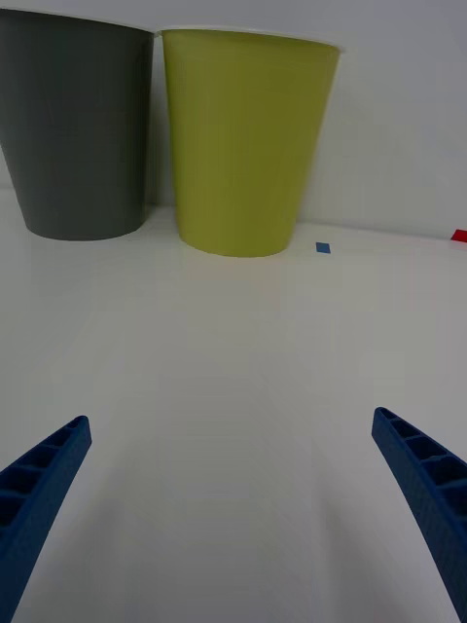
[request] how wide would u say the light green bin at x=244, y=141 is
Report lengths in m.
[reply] 0.169 metres
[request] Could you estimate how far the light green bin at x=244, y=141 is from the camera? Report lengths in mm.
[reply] 398 millimetres
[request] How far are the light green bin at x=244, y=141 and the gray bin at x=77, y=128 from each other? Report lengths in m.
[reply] 0.178 metres
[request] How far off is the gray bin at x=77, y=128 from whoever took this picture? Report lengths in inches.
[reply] 15.8 inches
